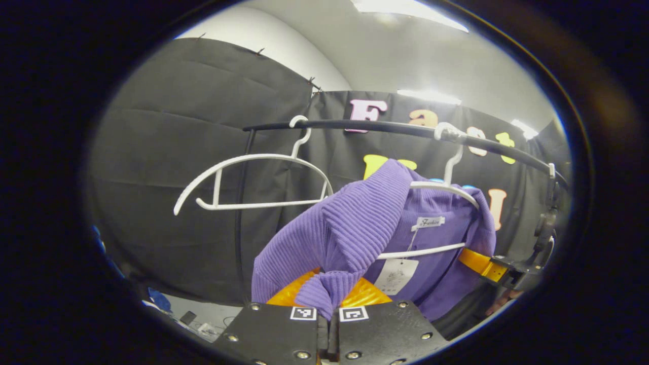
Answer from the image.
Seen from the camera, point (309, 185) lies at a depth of 1.043 meters.
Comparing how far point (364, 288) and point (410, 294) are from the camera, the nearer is point (364, 288).
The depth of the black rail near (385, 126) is 0.223 meters.
